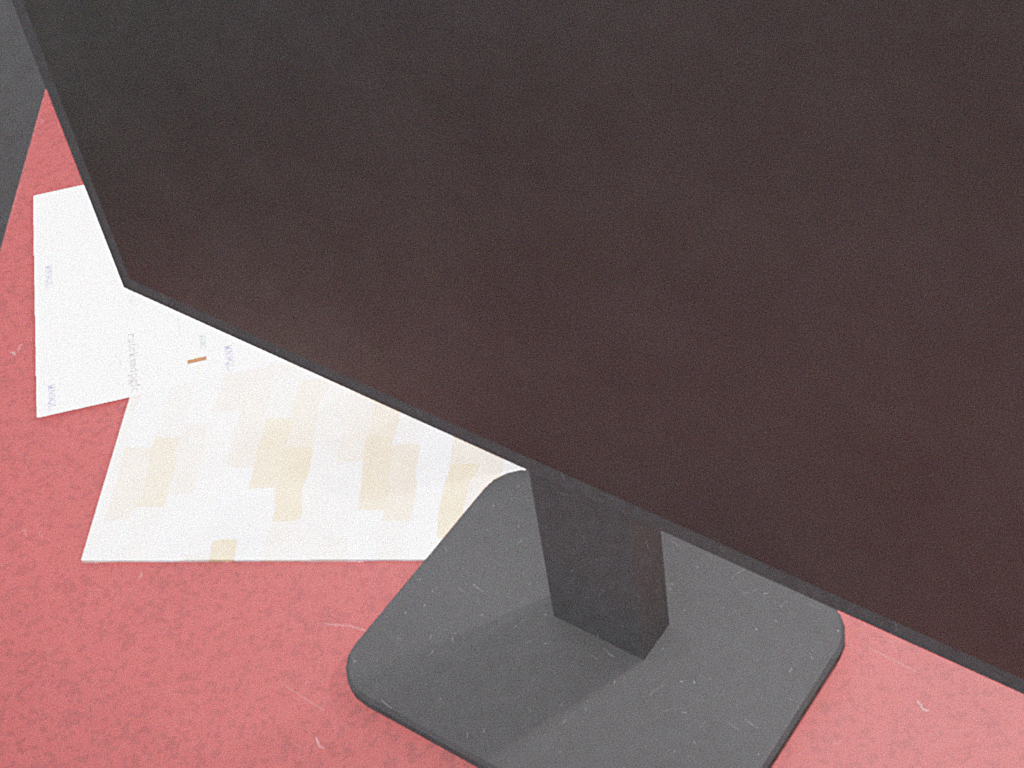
Q1. Which one is more in the foreground, the surface at x=847, y=112 or the surface at x=391, y=742?
A1. the surface at x=847, y=112

Q2. Give me the direct distance from the surface at x=501, y=762 to the surface at x=847, y=112. Measure in centimetres.
A2. 43.3 centimeters

Q3. Determine whether the surface at x=515, y=501 or the surface at x=983, y=98 is closer to the camera.
A3. the surface at x=983, y=98

Q4. Compute the depth of the surface at x=99, y=302 in camera coordinates. Measure in centimetres.
A4. 114.9 centimeters

Q5. How far away does the surface at x=711, y=532 sit from the point where this was shot (centimetres)?
A5. 76.9 centimeters

